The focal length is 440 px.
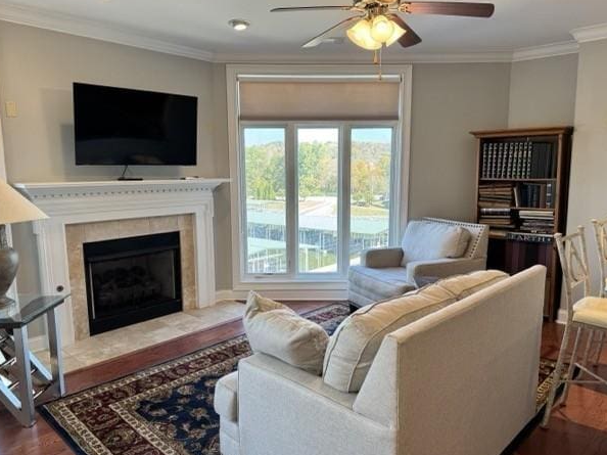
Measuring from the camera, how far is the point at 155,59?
405 centimetres

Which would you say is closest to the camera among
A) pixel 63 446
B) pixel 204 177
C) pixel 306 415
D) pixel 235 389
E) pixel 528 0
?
pixel 306 415

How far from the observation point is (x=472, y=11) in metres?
2.25

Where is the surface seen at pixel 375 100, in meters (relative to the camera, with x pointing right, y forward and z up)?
(0.75, 4.59, 1.31)

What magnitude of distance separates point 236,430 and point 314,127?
133 inches

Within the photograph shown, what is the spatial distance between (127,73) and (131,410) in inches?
110

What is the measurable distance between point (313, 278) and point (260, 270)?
1.93 ft

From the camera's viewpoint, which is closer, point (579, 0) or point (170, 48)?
point (579, 0)

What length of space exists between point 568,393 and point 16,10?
453cm

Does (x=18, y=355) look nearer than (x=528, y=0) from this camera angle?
Yes

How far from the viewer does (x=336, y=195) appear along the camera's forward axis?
475cm

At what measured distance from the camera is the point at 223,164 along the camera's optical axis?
459cm

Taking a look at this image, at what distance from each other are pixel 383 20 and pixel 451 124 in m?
2.62

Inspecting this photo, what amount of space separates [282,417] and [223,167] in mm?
3301

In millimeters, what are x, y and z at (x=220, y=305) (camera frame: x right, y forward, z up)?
(-858, 4529, -800)

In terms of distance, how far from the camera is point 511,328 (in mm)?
2007

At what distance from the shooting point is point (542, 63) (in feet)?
14.1

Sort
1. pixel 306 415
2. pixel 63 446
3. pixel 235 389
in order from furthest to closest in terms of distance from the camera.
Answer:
pixel 63 446
pixel 235 389
pixel 306 415

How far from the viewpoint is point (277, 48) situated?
13.8 ft

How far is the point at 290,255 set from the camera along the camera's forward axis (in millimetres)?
4808

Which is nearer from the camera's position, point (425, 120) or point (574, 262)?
point (574, 262)

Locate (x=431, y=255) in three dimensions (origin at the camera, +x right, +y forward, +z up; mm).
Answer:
(1164, 4016, -251)

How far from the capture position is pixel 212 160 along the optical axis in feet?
14.9
